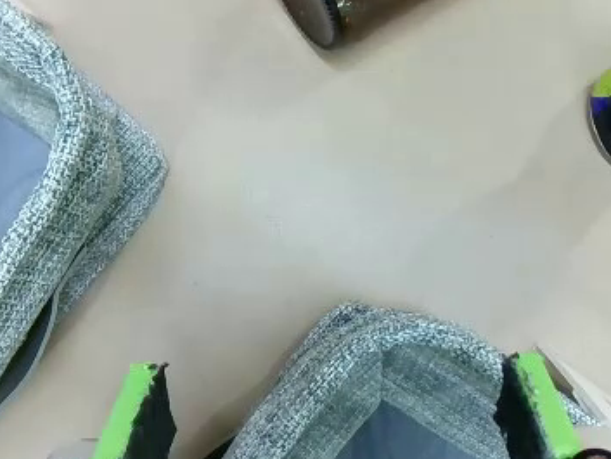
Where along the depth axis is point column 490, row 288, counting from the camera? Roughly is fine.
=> 11 inches
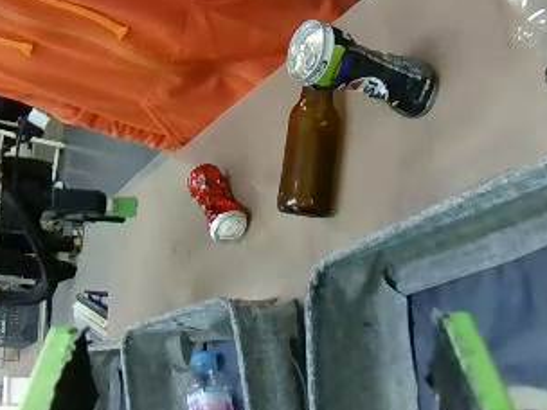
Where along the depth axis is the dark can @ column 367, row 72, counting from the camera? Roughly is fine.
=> 21 inches
